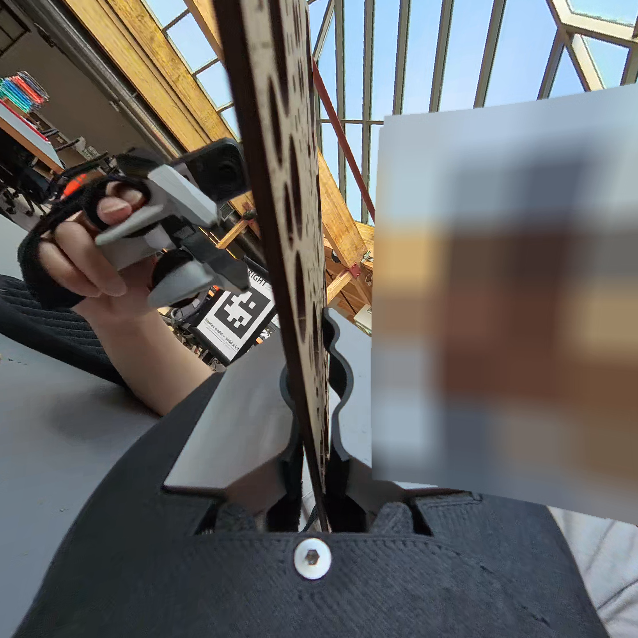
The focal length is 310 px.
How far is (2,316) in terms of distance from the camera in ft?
0.981

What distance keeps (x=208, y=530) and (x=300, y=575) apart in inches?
0.81

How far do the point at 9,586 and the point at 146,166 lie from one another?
0.227 meters

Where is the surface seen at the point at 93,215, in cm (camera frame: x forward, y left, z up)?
(21.3, 14.8, 6.6)

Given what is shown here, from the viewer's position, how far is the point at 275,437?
0.239ft

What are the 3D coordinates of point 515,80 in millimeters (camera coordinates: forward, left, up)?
(4204, -2500, 2982)

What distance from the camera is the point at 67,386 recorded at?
30.3 centimetres

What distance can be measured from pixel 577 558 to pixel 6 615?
0.364 metres

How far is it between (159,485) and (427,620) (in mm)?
54

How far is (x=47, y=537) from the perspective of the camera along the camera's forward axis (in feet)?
0.564

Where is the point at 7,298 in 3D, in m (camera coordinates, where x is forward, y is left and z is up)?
(0.325, 0.316, 0.018)

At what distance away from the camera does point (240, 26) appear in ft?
0.122

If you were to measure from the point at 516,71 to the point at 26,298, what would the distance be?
5607 millimetres

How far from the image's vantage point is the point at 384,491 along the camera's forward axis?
6.3cm

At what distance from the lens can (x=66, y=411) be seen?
27.2 centimetres

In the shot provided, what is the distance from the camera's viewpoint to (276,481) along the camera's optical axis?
0.223 feet

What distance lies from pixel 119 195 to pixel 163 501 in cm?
20.3

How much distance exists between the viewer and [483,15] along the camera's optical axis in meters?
4.075
